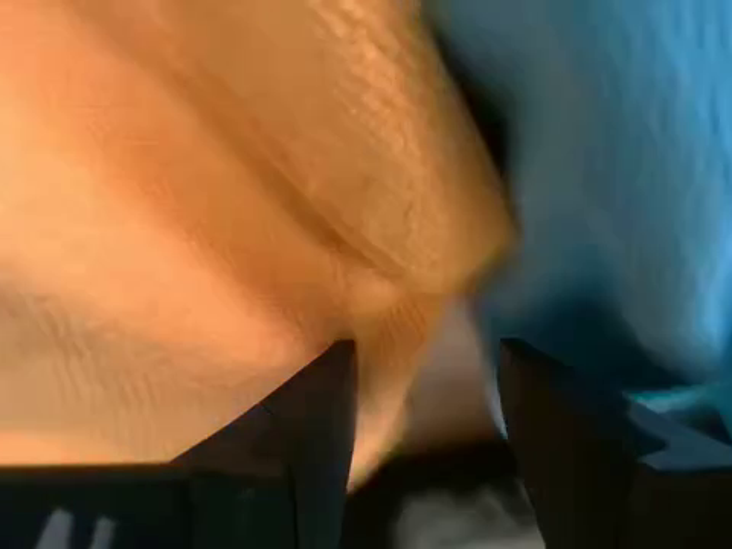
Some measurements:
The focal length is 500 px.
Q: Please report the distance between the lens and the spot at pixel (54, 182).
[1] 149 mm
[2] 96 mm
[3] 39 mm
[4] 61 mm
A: 2
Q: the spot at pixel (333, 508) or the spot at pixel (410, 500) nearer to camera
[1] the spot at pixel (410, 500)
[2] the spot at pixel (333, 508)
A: 2
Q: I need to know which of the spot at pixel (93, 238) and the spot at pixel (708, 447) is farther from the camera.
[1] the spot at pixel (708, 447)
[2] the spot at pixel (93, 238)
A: 2
